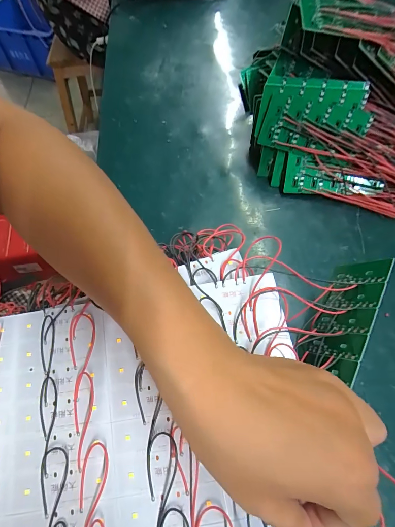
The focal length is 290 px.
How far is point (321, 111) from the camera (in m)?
0.288
